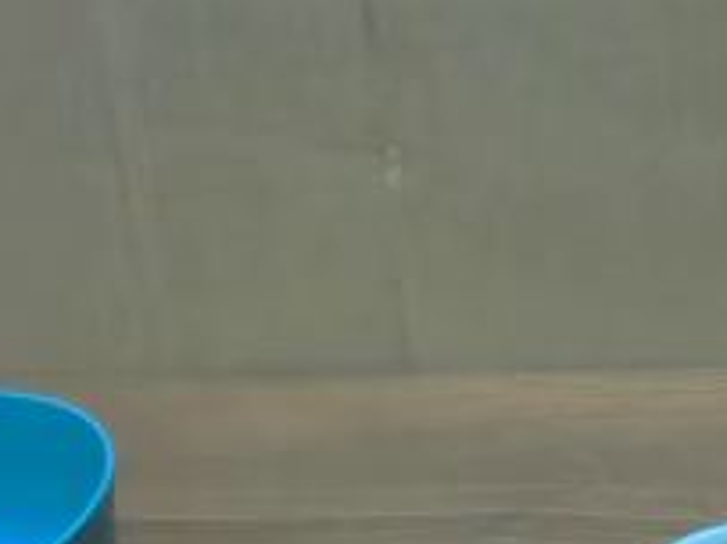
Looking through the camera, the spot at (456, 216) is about 63.4 centimetres away.
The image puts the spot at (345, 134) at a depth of 63.7 centimetres.
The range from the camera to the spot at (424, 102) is 61.9 centimetres.
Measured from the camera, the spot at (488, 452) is 55.5 centimetres away.
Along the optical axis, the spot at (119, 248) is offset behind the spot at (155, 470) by 10.9 centimetres.
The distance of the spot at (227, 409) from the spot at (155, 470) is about 7.0 centimetres.
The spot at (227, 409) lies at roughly 64.6 centimetres from the camera.
